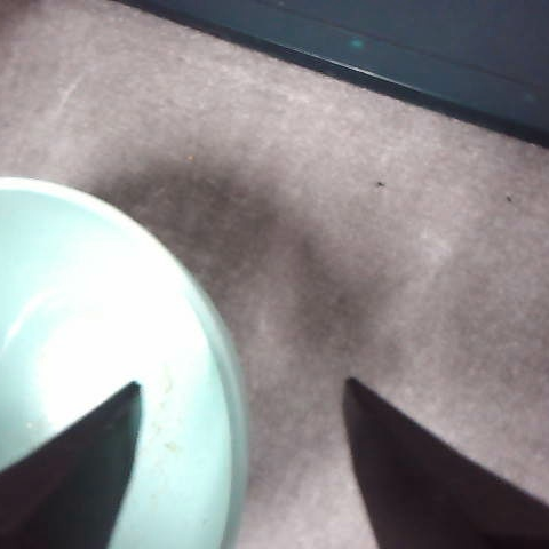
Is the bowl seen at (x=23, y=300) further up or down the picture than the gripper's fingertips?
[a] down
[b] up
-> b
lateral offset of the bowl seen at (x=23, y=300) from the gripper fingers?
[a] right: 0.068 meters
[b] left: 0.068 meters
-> b
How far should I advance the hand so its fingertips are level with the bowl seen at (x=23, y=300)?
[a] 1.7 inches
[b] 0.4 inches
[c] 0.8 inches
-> a
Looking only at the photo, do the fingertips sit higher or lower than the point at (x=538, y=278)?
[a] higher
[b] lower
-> b
